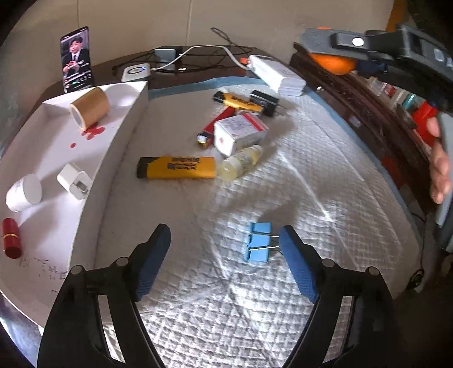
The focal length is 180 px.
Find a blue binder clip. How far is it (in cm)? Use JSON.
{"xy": [259, 242], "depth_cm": 13.4}
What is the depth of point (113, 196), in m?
0.145
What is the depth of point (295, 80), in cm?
28.4
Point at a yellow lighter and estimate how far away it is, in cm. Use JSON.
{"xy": [177, 168], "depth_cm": 16.0}
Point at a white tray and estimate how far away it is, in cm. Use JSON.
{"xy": [113, 147], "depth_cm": 13.9}
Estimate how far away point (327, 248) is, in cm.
14.5
